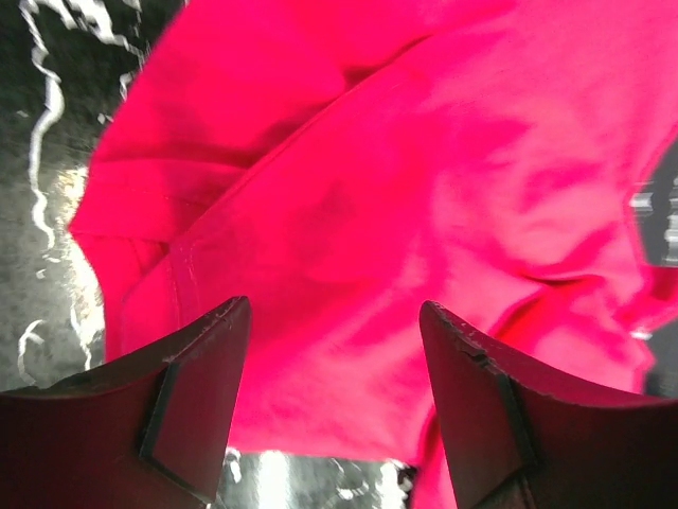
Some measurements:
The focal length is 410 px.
In three-dimensional space, how far apart are pixel (196,91) and pixel (29,83)? Report lengths in m. Tell me briefly.
Somewhere around 0.054 m.

Taking pixel (153,440) as the closer one, how much farther is pixel (248,232)? Report lengths in m. Tell me briefly.
Just about 0.095 m.

what is distance of pixel (29,83) to the camera
Report lengths in m. Answer in a sentence.
That's 0.137 m.

Please determine how far apart pixel (78,34) and pixel (285,185) are. Report lengths in m. Tell me briefly.
About 0.085 m, straight-line.

Work out how far pixel (351,268) is from the camera's viewpoint. Report lengths in m. Tell me briefly.
Approximately 0.182 m.

Find the depth of pixel (196,91). Report lengths in m. Tell me briefly.
0.147 m or so.

Is pixel (285,185) less than 0.34 m away from where the picture was taken? (yes/no)
Yes.

Next, the distance between pixel (248,232) and pixel (153,440). Report lengths in m. Tell me briefly.
About 0.105 m.

